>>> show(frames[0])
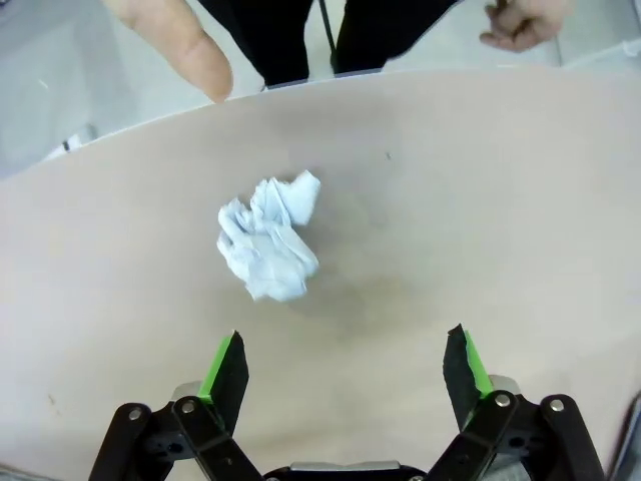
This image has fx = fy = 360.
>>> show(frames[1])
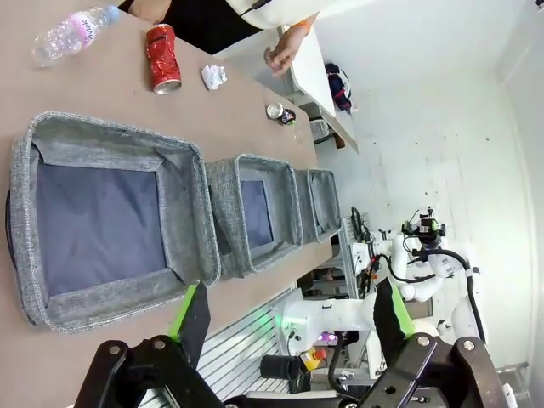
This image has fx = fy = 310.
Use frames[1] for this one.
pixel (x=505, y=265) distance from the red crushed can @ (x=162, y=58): 386.4 centimetres
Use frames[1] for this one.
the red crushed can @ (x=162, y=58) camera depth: 46.8 centimetres
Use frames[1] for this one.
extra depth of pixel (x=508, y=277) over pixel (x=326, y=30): 68.1 centimetres
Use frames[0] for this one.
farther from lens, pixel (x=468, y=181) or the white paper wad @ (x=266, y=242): pixel (x=468, y=181)
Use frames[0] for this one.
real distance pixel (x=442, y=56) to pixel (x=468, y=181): 99.3 centimetres
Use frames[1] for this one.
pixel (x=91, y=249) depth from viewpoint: 34.5 centimetres
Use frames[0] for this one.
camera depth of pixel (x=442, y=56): 97.5 centimetres
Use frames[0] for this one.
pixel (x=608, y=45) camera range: 98.5 centimetres
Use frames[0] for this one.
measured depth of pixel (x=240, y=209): 17.6 centimetres
